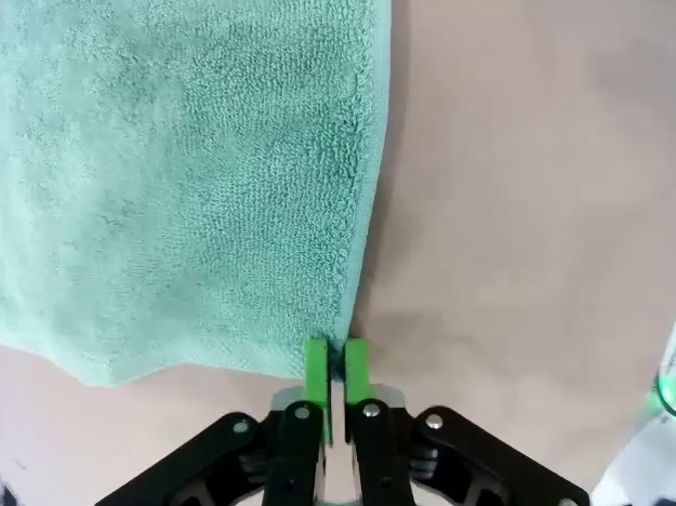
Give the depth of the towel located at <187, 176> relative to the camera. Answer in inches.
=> 5.5 in
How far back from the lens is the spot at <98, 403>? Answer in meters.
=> 0.192 m
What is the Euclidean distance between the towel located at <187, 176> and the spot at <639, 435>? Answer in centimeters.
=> 48.6 cm
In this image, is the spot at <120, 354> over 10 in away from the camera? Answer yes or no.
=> No
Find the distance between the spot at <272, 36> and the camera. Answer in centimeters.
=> 11.9 cm
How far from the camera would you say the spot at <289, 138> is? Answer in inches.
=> 5.1 in
